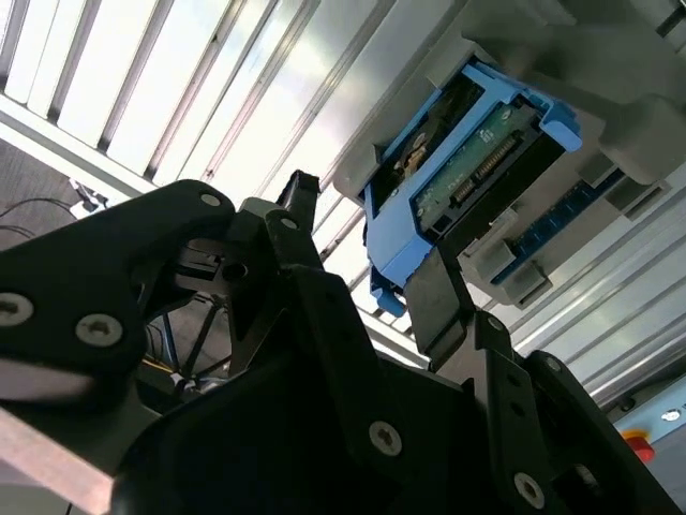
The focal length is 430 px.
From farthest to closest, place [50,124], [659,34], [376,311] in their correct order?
[376,311]
[50,124]
[659,34]

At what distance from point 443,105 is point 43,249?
24.7cm

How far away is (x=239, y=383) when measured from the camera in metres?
0.070

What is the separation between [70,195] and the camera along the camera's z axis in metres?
1.266

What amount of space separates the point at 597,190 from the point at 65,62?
0.399 m

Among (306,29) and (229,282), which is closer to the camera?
(229,282)

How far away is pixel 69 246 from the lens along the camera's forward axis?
0.236 feet

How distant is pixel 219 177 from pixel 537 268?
0.279 meters

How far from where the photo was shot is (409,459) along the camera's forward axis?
0.208 feet

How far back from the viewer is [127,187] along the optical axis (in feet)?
1.161

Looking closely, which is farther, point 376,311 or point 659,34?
point 376,311

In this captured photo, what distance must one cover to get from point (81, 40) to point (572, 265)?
0.432 metres

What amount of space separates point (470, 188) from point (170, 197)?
127 millimetres

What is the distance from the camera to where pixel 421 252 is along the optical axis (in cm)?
19.3

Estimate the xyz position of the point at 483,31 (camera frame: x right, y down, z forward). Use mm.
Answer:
(95, -149, 281)

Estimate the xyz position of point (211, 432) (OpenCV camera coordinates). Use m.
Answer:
(-0.019, 0.025, 0.061)

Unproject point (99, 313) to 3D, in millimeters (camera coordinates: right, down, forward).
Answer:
(-37, 9, 64)

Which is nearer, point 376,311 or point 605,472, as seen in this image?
point 605,472

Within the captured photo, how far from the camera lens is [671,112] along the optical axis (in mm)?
171

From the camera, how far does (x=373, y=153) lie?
0.309 metres

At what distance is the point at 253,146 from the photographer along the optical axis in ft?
1.093

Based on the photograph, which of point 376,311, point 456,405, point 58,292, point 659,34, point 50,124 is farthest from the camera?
point 376,311

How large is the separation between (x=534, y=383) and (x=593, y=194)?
255mm
